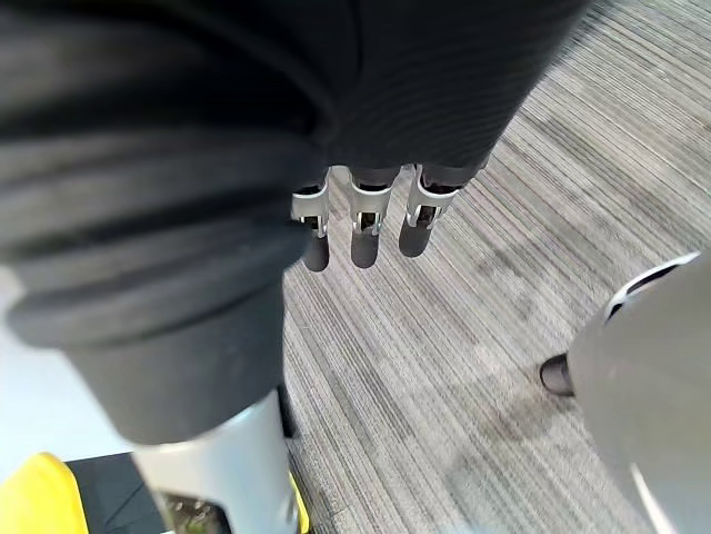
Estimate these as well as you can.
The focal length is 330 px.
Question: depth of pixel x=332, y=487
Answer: 24.3 in

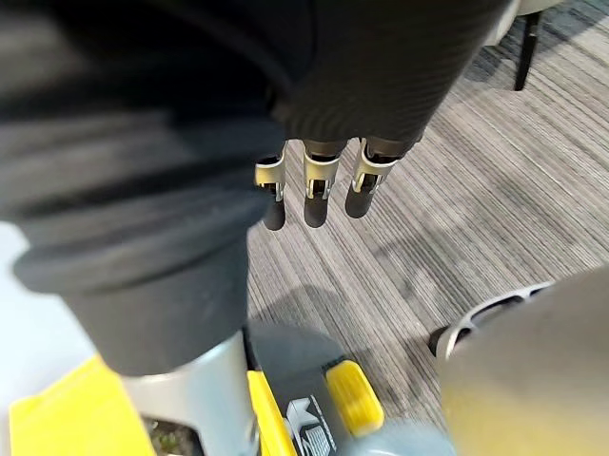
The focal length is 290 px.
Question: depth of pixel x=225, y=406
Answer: 2.4 in

